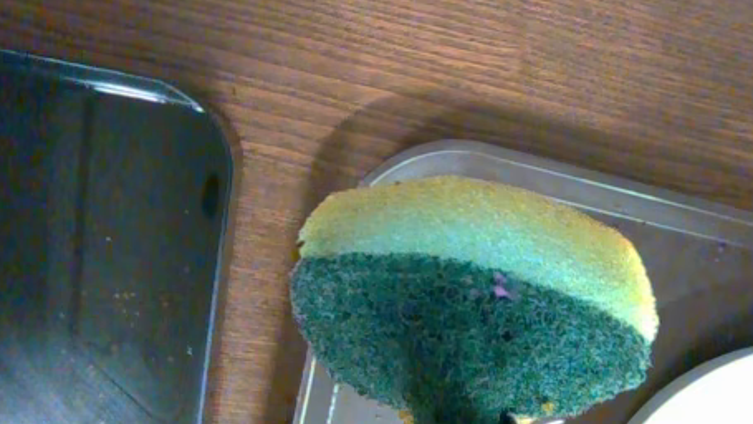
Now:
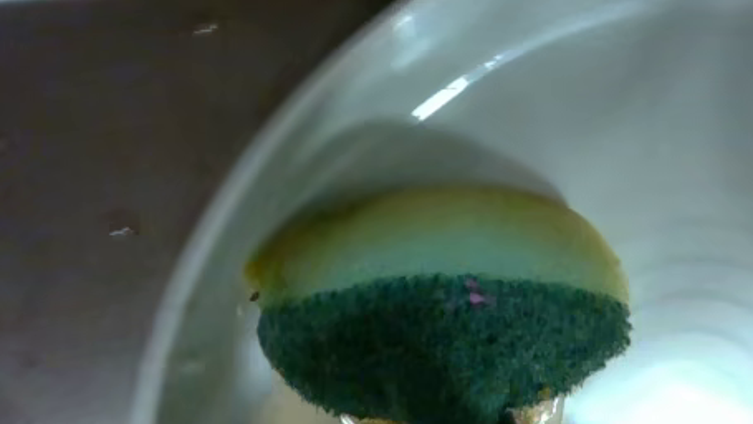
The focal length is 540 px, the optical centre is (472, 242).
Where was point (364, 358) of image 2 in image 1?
moved
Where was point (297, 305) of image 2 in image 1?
moved
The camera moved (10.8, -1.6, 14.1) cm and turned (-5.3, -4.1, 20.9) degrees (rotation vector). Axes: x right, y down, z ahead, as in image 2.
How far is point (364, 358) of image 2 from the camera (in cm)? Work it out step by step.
Same point in image 1: it moved, so can't triangulate
Depth by eye ≈ 7.8 cm
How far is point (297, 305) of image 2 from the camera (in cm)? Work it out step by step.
Same point in image 1: it moved, so can't triangulate
Depth by eye ≈ 7.9 cm
